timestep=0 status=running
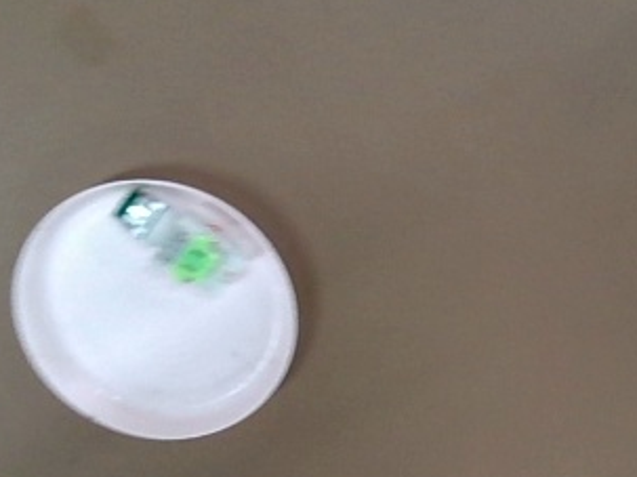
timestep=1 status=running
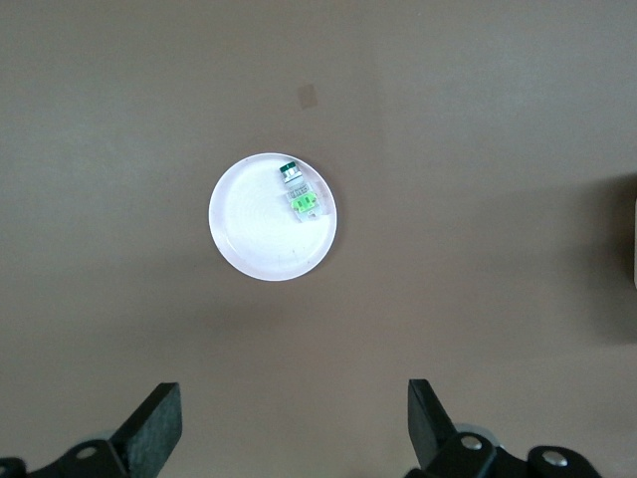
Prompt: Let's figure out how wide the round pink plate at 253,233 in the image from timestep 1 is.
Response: 18.6 centimeters.

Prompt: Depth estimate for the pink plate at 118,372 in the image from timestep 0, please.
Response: 57.3 centimeters.

